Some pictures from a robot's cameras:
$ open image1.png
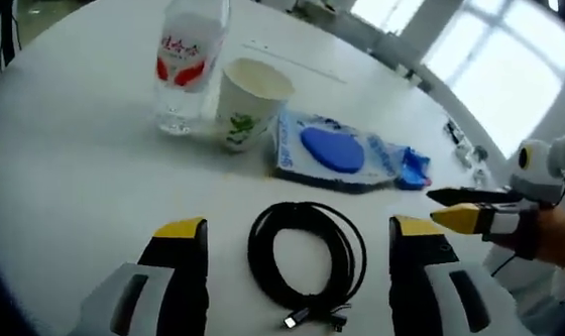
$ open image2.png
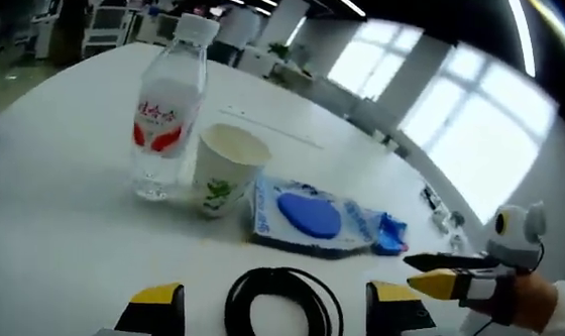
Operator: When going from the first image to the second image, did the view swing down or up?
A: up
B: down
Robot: A
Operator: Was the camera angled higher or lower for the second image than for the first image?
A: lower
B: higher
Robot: B
